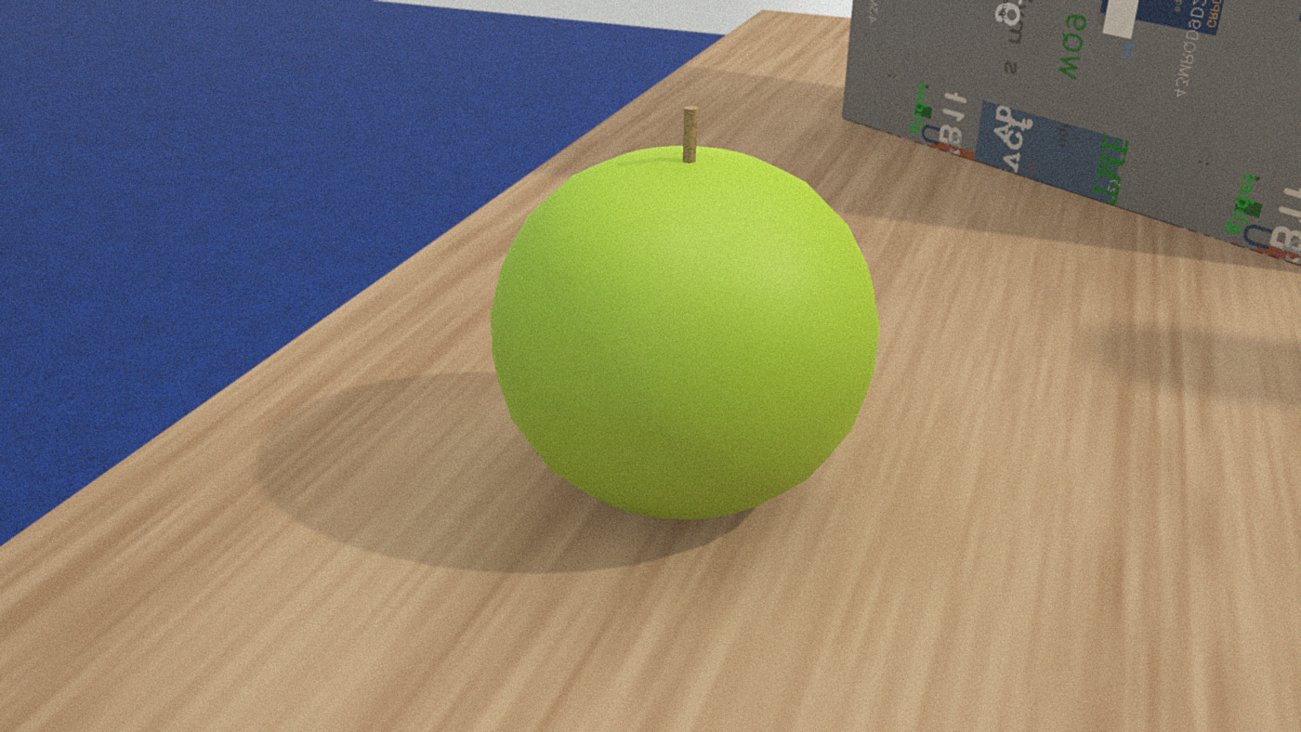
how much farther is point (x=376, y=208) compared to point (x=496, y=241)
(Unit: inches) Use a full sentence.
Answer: The extra depth of point (x=376, y=208) over point (x=496, y=241) is 103.6 inches.
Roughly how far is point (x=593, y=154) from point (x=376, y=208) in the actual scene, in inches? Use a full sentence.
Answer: The real-world distance between point (x=593, y=154) and point (x=376, y=208) is approximately 104.4 inches.
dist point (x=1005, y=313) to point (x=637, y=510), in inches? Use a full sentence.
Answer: The actual distance between point (x=1005, y=313) and point (x=637, y=510) is close to 6.0 inches.
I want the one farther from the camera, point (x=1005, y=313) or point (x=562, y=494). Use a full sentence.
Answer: Comparing point (x=1005, y=313) with point (x=562, y=494), the object at greater depth is point (x=1005, y=313).
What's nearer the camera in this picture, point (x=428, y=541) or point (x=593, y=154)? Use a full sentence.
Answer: Comparing how far point (x=428, y=541) and point (x=593, y=154) are from the camera, the nearer is point (x=428, y=541).
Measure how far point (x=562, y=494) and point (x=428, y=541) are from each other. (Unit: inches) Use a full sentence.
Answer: The estimated distance from point (x=428, y=541) to point (x=562, y=494) is 1.2 inches.
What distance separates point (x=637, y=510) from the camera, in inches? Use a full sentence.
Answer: The distance from the camera to point (x=637, y=510) is 9.2 inches.
